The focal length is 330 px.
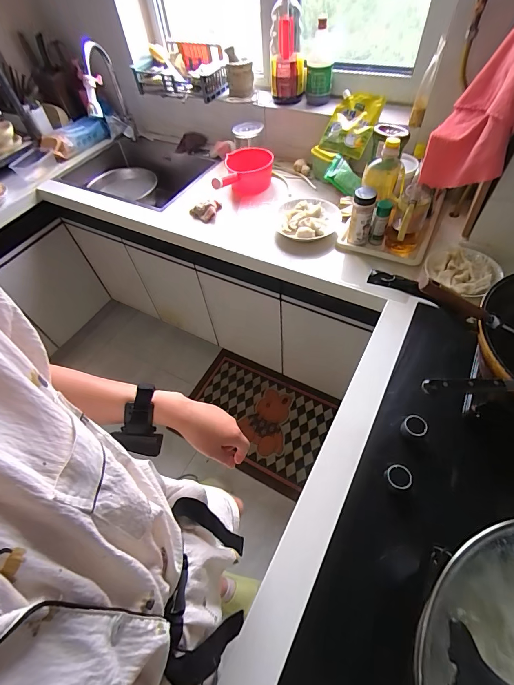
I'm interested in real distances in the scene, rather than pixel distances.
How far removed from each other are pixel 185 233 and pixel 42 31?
1200 millimetres

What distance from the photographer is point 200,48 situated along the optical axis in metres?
1.375

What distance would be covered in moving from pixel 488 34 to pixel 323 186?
564mm

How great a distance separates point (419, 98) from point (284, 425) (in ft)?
4.231

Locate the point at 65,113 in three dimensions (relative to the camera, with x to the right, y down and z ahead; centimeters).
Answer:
(-90.7, -108.6, 154.7)

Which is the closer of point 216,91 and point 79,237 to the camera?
point 216,91

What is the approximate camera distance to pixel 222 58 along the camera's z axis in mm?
1288

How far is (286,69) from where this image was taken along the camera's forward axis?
114.6 centimetres

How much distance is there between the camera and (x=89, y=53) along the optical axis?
132.0 cm

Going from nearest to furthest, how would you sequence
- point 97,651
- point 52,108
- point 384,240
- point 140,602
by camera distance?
point 97,651 < point 140,602 < point 384,240 < point 52,108

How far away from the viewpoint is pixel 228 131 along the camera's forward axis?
140.7cm

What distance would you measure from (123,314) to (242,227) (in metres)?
1.562

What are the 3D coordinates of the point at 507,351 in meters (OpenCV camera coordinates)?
(0.478, 0.018, 0.622)

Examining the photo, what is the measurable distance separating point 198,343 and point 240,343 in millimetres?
792

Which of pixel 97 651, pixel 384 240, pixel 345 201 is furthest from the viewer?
pixel 345 201

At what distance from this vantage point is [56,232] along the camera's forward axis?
5.113 feet

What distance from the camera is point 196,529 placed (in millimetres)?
462

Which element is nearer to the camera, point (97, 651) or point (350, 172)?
point (97, 651)

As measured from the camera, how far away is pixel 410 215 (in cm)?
80.8

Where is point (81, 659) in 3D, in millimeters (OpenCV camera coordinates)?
(-111, 200, 205)

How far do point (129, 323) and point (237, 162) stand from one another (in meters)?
1.495

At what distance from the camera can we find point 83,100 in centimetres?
151.3
